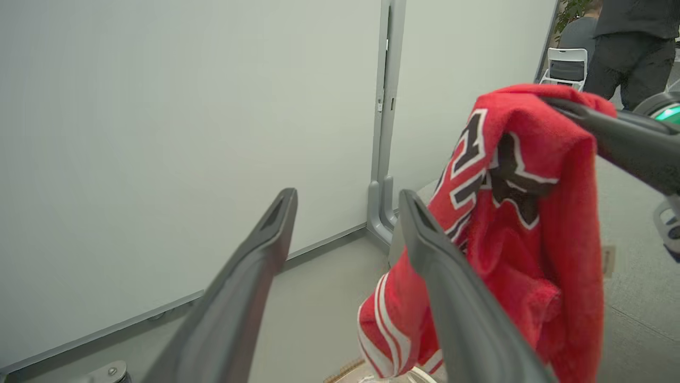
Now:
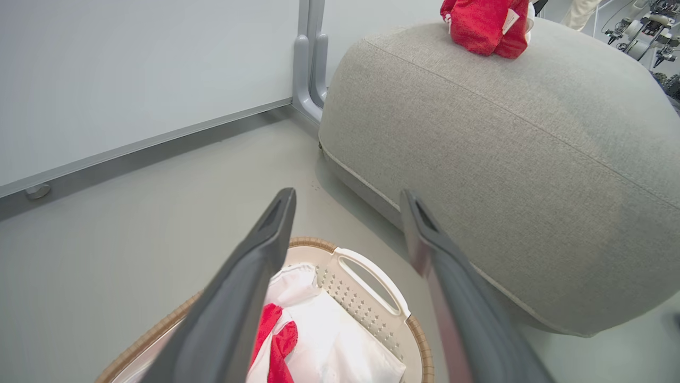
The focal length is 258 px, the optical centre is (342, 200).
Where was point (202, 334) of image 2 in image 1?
on the gripper
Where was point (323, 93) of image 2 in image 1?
[391, 218]
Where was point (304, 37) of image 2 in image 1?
[375, 182]
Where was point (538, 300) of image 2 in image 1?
out of view
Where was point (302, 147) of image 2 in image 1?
[374, 262]
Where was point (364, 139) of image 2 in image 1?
hidden
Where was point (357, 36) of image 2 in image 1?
[415, 173]
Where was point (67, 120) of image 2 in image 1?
[226, 255]
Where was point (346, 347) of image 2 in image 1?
out of view
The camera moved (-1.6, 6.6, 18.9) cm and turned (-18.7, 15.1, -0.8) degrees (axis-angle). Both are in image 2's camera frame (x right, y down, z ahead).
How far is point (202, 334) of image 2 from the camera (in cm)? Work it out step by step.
Match in image 1: it moves with the camera, so can't triangulate
Depth by eye: about 5.6 cm
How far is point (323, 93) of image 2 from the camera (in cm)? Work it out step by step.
Match in image 1: (391, 218)
Lens distortion: small
Corrected for the turn = (391, 218) rotated by (18.7, -15.1, 0.8) degrees = (323, 132)
Shift in y = 132 - 93 = 39 px
Pixels from centre = 132 - 200 = -68 px
Depth = (focal length * move down - pixels from centre * move ahead) / shift = (258 * 6.6 - (-68) * 18.9) / 39 = (1702.8 - (-1285.2)) / 39 = 2988 / 39 = 76.6 cm
